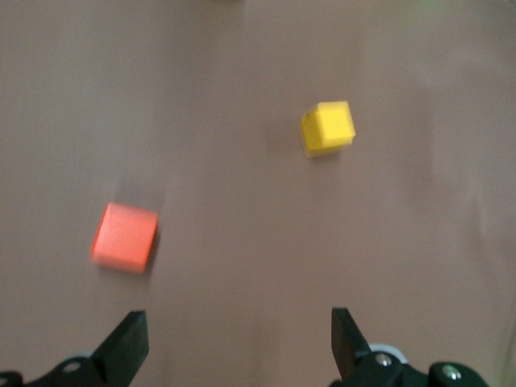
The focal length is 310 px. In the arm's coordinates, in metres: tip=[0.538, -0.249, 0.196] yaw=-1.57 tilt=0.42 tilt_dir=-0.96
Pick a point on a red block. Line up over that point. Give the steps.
Red block: at (126, 231)
Where the gripper would land: (190, 278)
Offset right in the image ≈ -0.066 m
Offset up in the image ≈ 0.050 m
Image right, in the arm's axes = (cos(yaw), sin(yaw)) = (cos(-1.57), sin(-1.57)) = (0.001, -1.000)
Image up, in the arm's axes = (-sin(yaw), cos(yaw)) = (1.000, 0.001)
Move = offset right · image right + offset up · image up = -0.066 · (0.001, -1.000) + 0.050 · (1.000, 0.001) = (0.050, 0.066) m
Goal = tip + move = (0.538, -0.249) + (0.050, 0.066) = (0.588, -0.183) m
Length of the move = √(0.050² + 0.066²) = 0.083 m
Lined up before moving (within 0.02 m)? 0.083 ≥ 0.02, so no
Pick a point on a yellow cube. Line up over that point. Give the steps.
Yellow cube: at (326, 125)
Where the gripper would land: (190, 278)
Offset right in the image ≈ 0.162 m
Offset up in the image ≈ 0.185 m
Image right, in the arm's axes = (cos(yaw), sin(yaw)) = (cos(-1.57), sin(-1.57)) = (0.001, -1.000)
Image up, in the arm's axes = (-sin(yaw), cos(yaw)) = (1.000, 0.001)
Move = offset right · image right + offset up · image up = 0.162 · (0.001, -1.000) + 0.185 · (1.000, 0.001) = (0.185, -0.162) m
Goal = tip + move = (0.538, -0.249) + (0.185, -0.162) = (0.723, -0.411) m
Length of the move = √(0.185² + (-0.162)²) = 0.246 m
Lined up before moving (within 0.02 m)? 0.246 ≥ 0.02, so no
